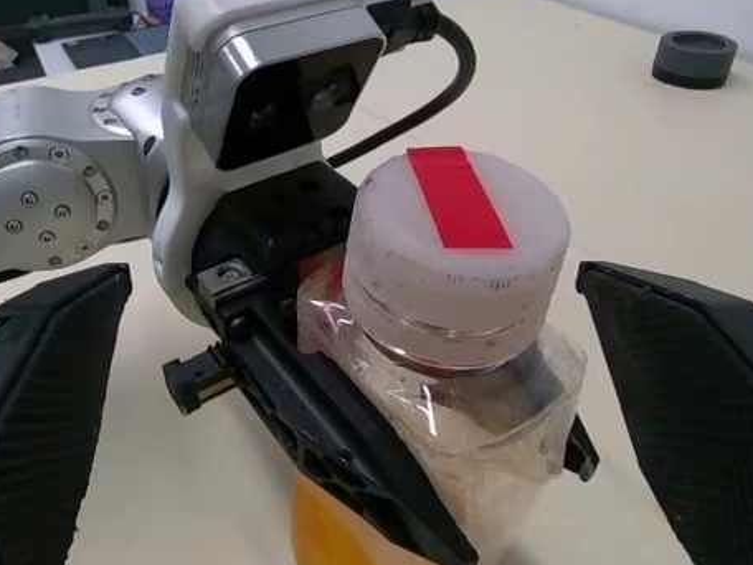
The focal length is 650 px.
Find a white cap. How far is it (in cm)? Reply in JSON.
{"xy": [418, 281], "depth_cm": 9.9}
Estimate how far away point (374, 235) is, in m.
0.103
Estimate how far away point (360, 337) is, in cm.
11.8
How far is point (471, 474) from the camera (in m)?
0.111
